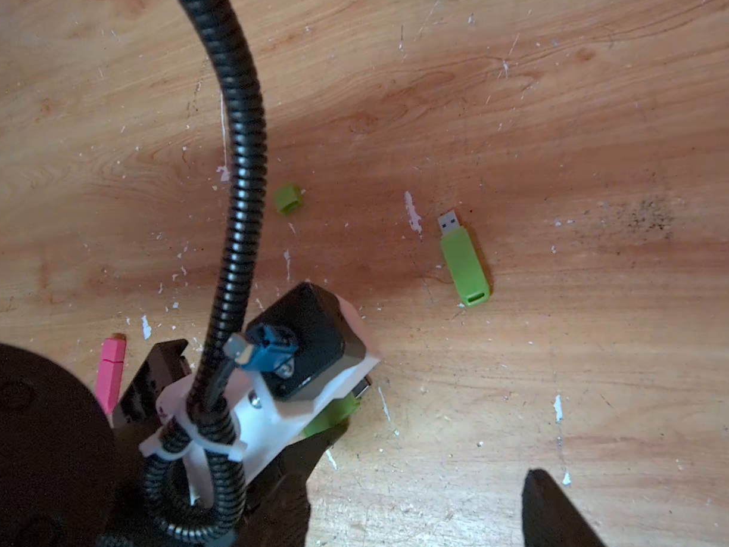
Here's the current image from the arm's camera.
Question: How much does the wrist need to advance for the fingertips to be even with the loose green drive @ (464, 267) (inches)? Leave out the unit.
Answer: 6.0

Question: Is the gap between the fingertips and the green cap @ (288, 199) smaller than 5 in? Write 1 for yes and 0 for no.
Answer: 0

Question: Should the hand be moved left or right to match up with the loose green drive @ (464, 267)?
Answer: right

